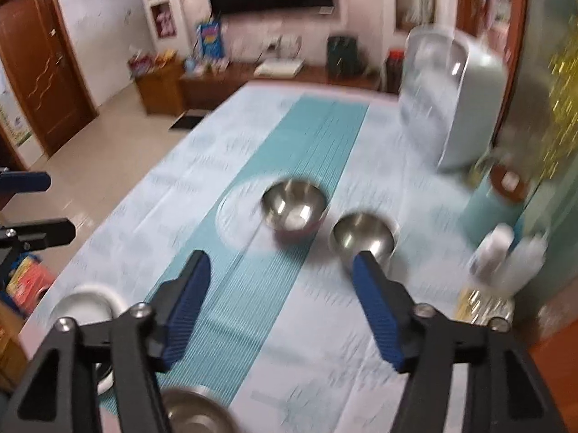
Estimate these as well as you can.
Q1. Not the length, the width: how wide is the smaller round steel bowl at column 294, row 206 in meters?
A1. around 0.113 m

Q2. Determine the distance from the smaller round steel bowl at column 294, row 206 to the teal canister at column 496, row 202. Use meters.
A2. around 0.366 m

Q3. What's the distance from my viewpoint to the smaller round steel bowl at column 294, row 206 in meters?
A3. around 0.514 m

